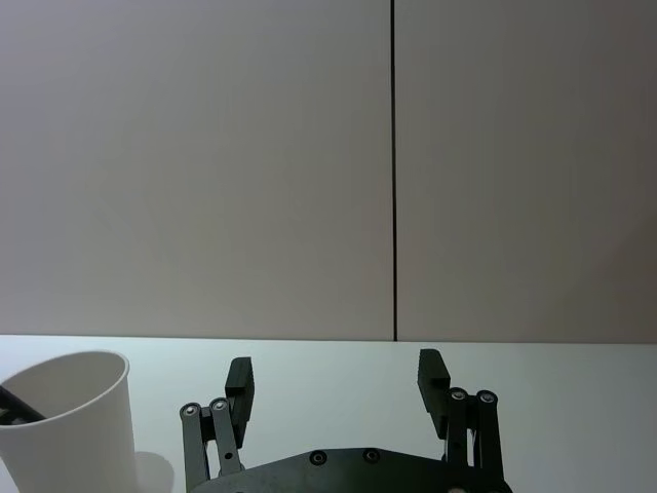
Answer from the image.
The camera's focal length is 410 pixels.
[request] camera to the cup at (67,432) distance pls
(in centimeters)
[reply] around 24.5 cm
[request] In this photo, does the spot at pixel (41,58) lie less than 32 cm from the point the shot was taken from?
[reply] no
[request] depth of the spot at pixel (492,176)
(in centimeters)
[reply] around 43.5 cm
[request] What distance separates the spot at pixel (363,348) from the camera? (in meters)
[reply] around 0.499 m
